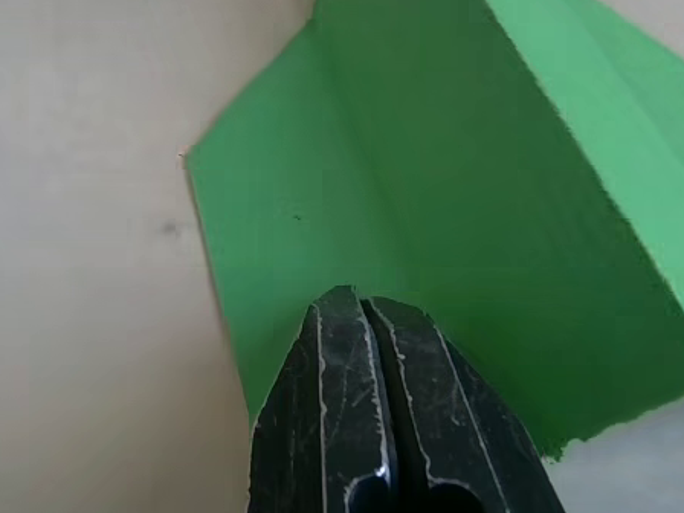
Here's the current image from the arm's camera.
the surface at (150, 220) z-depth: 11.4 cm
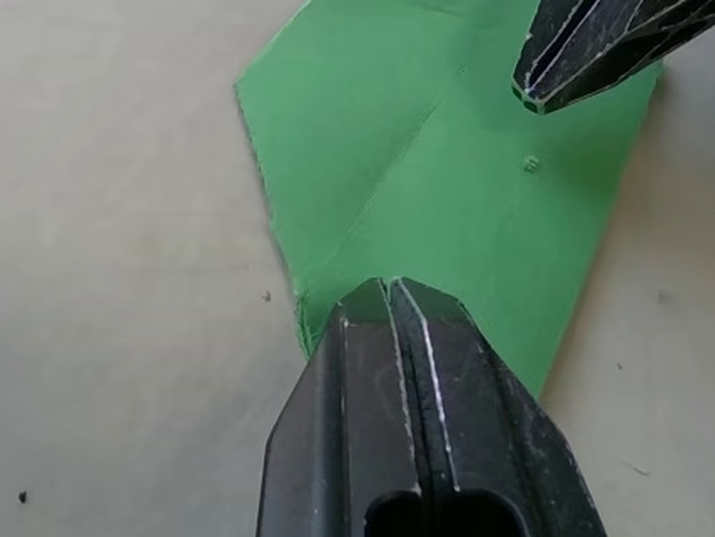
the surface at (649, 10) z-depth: 10.0 cm
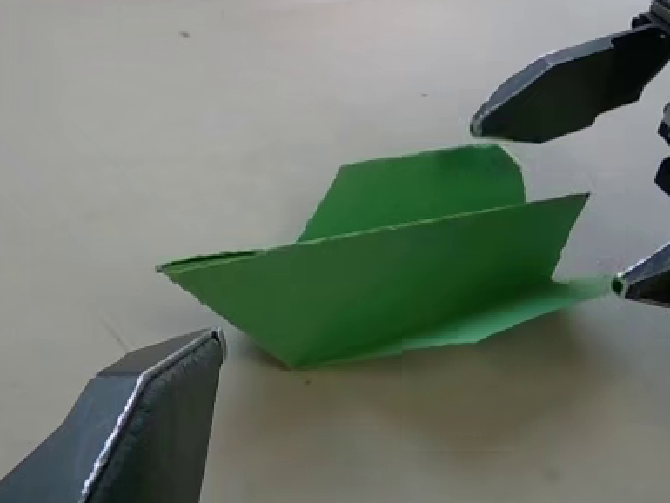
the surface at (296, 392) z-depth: 18.8 cm
